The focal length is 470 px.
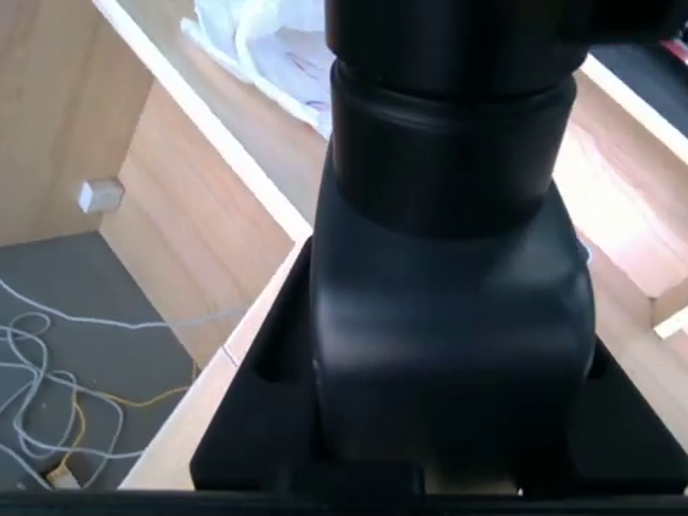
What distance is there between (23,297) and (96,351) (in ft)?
0.739

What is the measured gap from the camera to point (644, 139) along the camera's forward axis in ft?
2.014

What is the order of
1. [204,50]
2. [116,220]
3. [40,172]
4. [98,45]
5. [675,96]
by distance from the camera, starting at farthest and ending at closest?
[116,220], [40,172], [98,45], [675,96], [204,50]

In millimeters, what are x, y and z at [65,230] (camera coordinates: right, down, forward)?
(-762, -77, 1363)

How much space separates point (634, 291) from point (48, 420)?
1.186 meters

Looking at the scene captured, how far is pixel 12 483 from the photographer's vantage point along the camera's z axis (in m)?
0.980

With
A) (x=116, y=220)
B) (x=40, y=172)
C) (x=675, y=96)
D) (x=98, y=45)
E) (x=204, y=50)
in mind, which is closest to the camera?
(x=204, y=50)

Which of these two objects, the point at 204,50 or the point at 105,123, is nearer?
the point at 204,50

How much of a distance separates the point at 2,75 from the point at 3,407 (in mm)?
682

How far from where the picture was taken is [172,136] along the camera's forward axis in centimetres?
117.7

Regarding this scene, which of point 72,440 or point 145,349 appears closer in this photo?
point 72,440

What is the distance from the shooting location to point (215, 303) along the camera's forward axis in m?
1.217

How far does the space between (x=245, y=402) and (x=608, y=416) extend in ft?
0.190

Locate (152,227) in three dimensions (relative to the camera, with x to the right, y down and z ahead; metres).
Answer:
(-0.506, -0.082, 1.307)

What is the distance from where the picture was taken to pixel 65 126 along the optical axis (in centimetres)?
111.6

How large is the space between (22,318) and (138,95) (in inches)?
23.98

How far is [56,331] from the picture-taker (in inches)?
48.01

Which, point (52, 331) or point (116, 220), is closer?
point (52, 331)

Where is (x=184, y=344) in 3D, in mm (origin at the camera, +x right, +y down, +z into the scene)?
(-435, 239, 1340)

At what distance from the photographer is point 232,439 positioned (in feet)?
0.235

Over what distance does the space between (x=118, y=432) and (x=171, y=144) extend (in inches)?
27.08

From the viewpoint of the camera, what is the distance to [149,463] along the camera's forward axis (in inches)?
19.62

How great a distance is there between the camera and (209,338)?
126.0cm
